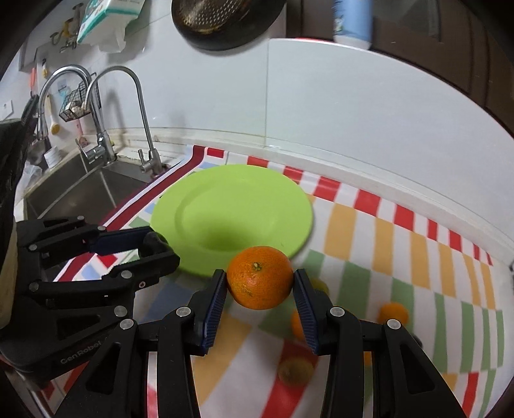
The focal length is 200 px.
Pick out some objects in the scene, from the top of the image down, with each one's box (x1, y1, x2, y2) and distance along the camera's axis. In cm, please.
metal faucet: [37, 65, 116, 164]; 43.3 cm
metal faucet: [85, 66, 164, 176]; 36.9 cm
green plate: [150, 165, 313, 276]; 26.9 cm

